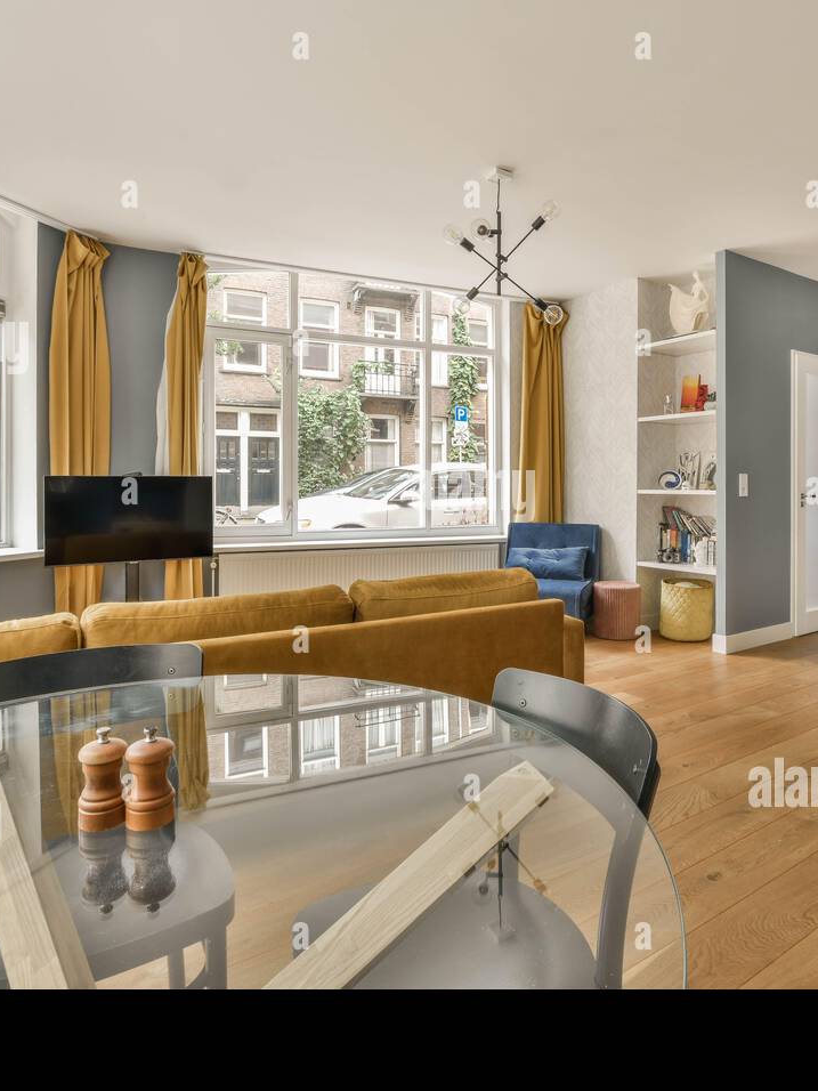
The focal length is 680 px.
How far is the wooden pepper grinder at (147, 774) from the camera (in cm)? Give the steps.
Edges: (149, 730), (151, 832)
Physical span ≈ 14.2 cm
Span in the image = √((151 - 149)² + (832 - 730)²) = 102 px
Distance from the camera = focal length × physical span / span in the image = 680 × 14.2 / 102 = 94.7 cm
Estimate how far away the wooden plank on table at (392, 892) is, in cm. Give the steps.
Edges: (302, 989), (542, 773)
Physical span ≈ 38.6 cm
Span in the image = √((542 - 302)² + (989 - 773)²) = 323 px
Distance from the camera = focal length × physical span / span in the image = 680 × 38.6 / 323 = 81.3 cm
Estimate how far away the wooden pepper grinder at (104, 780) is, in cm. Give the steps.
Edges: (102, 727), (101, 832)
Physical span ≈ 14.7 cm
Span in the image = √((102 - 101)² + (832 - 727)²) = 105 px
Distance from the camera = focal length × physical span / span in the image = 680 × 14.7 / 105 = 95.2 cm
